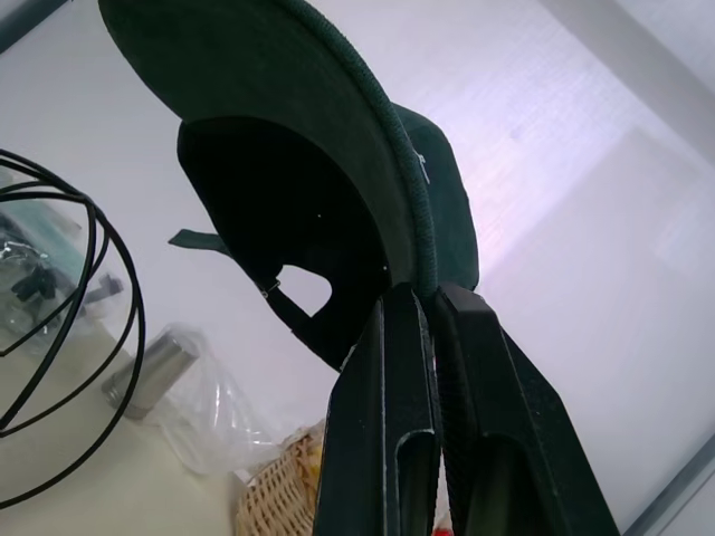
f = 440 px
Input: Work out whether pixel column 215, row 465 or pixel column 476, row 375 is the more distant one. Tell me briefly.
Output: Probably pixel column 215, row 465.
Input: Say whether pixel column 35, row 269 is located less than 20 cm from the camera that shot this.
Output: no
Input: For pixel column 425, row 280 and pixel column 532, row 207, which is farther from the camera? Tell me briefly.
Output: pixel column 532, row 207
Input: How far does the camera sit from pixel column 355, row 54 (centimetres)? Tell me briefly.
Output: 8.4 cm.
